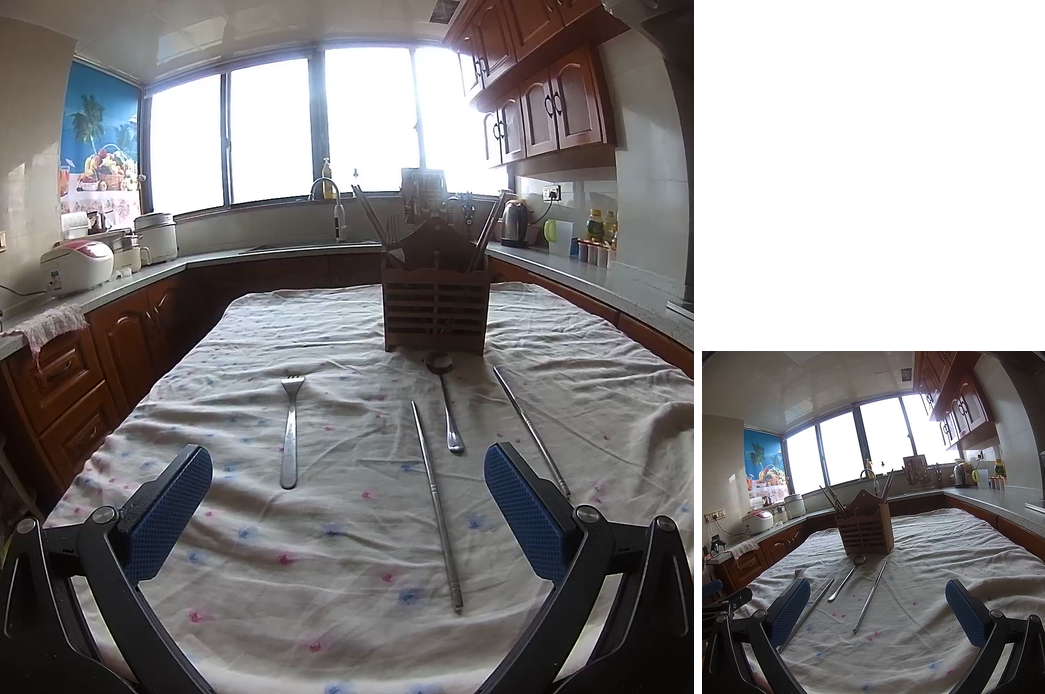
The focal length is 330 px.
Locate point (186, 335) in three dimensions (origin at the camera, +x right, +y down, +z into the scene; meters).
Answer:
(-0.788, -0.055, 1.488)

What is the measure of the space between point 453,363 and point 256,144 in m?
2.18

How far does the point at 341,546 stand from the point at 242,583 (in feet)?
0.21

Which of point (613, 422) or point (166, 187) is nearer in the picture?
point (613, 422)

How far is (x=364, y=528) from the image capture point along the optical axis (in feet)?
0.63

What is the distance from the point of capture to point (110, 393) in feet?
3.01

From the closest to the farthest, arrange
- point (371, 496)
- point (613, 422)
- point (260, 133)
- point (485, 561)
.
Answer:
point (485, 561) → point (371, 496) → point (613, 422) → point (260, 133)

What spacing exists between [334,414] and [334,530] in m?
0.14

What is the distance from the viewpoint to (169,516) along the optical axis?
7.2 cm

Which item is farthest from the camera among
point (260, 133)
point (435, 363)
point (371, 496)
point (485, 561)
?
point (260, 133)

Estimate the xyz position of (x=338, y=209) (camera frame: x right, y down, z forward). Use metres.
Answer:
(-0.046, -0.771, 1.748)

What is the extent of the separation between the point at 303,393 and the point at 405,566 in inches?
8.81

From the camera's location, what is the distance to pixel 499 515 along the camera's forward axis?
18.8 cm

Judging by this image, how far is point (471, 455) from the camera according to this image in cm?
25.1

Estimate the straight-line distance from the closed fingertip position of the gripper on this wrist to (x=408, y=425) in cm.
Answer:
18.1

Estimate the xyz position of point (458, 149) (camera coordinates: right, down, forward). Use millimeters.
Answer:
(757, -1340, 1851)

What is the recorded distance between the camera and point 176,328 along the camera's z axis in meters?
1.39

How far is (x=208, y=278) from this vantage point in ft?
4.83

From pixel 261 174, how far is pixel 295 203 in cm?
40.9

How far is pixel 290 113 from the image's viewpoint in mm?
1806

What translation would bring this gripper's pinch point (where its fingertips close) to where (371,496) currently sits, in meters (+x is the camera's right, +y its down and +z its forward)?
(0.019, 0.070, 0.089)

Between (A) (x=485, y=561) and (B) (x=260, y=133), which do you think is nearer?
(A) (x=485, y=561)

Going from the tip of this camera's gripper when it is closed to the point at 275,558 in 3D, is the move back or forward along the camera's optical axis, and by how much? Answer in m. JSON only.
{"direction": "forward", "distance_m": 0.038}

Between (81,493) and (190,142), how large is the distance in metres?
2.47

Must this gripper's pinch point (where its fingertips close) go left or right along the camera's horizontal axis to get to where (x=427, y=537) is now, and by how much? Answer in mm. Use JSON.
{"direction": "right", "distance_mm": 52}

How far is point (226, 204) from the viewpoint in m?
2.02
